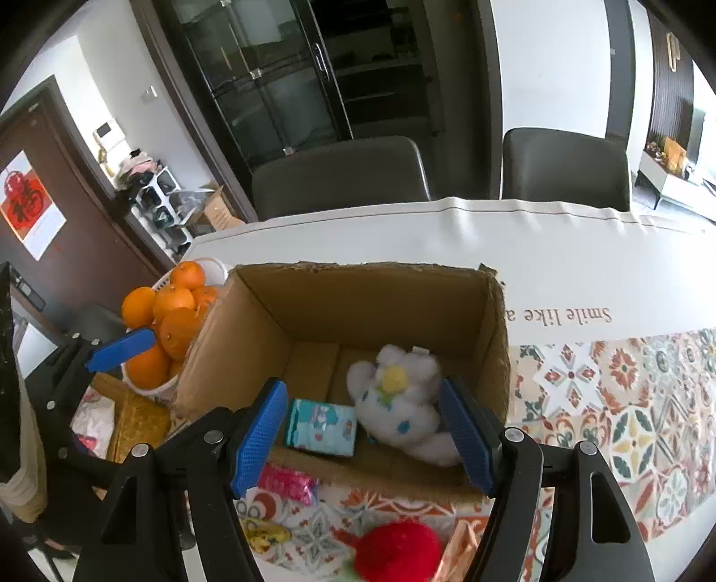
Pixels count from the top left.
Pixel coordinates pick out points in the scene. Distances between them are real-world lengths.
The spot at column 388, row 142 and the spot at column 221, row 455 sit about 20.4 inches from each other.
The spot at column 343, row 98 and the spot at column 396, row 298 sit about 57.1 inches from each other.
The spot at column 312, row 203 and the spot at column 407, row 208 sit about 7.8 inches from each other.
Relative to the camera, the spot at column 388, row 142 sits at a depth of 17.3 inches.
The spot at column 396, row 298 sits 8.8 inches from the camera.
